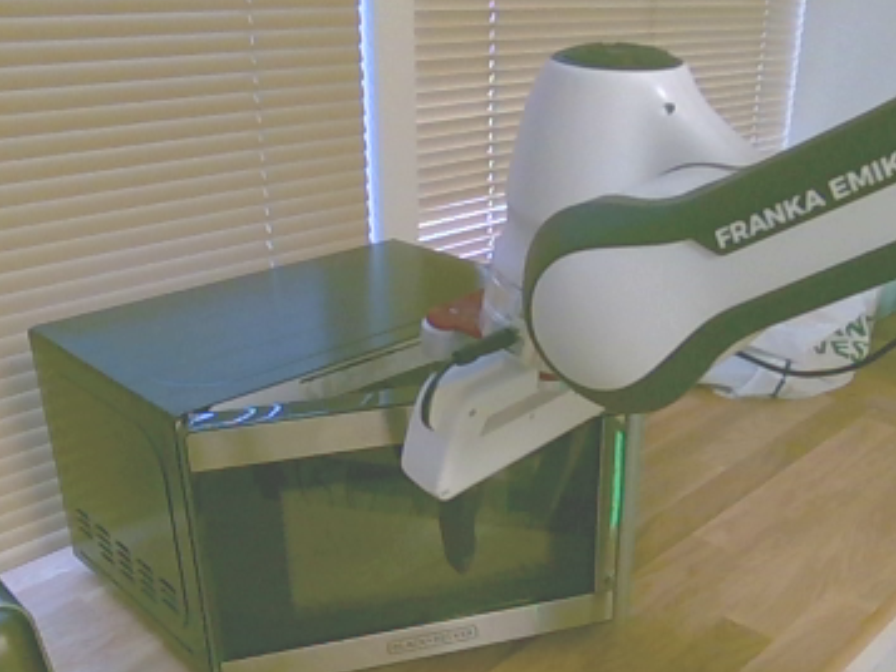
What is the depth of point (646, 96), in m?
0.495
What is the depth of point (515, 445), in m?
0.628
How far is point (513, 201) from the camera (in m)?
0.551
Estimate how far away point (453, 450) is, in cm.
57.5
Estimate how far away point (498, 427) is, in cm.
60.0
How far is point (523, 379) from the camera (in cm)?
59.1
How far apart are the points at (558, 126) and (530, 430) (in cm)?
19.9
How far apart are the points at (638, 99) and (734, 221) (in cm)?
13.2
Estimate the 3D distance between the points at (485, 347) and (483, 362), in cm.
1.1
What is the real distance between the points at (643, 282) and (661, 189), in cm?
6.9
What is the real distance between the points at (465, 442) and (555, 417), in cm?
9.1
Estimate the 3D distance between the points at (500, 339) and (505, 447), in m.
0.076
